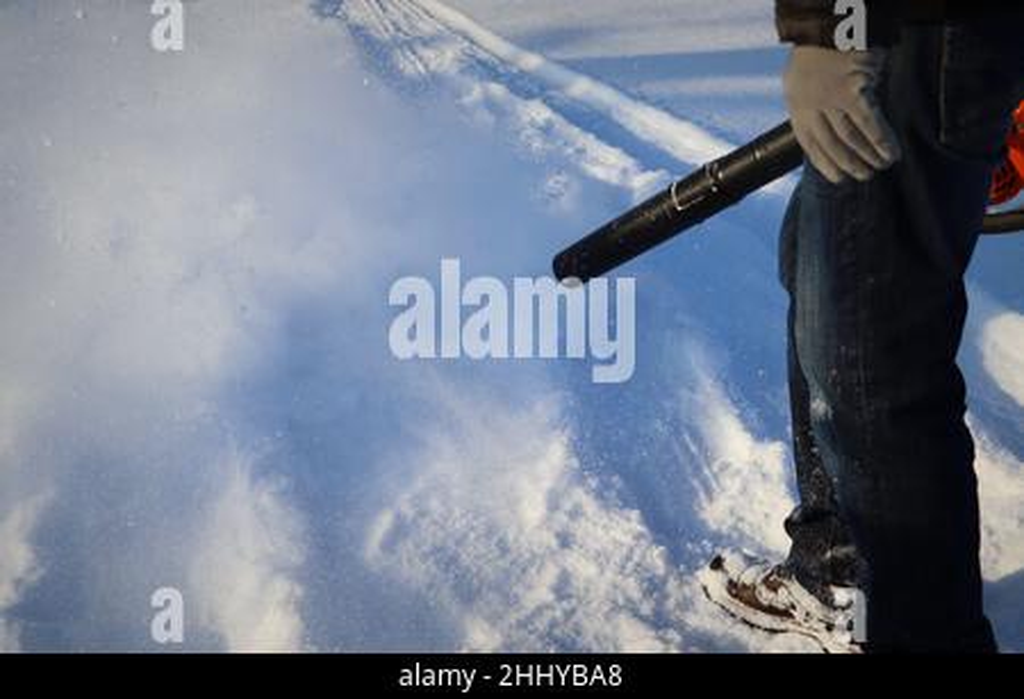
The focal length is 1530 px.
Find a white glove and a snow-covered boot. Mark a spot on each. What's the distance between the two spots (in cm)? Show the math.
White glove: at (840, 112), depth: about 205.2 cm
Snow-covered boot: at (781, 602), depth: about 248.8 cm
Difference across the image: about 72.7 cm
Depth difference = 248.8 - 205.2 = 43.6 cm
Distance = sqrt(difference across the image^2 + depth difference^2) = sqrt(72.7^2 + 43.6^2) = 84.8 cm
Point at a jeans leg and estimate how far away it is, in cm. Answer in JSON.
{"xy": [813, 483], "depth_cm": 245.6}
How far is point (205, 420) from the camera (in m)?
2.995
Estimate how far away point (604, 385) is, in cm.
310.7
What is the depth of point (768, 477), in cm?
287.1
